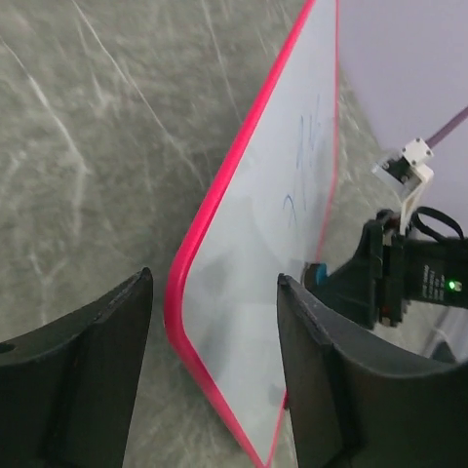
| approach-axis distance from the jaw tips to the board at column 259, row 223 | 7.5 centimeters. |
| the board at column 259, row 223 left or right of hand | Right. |
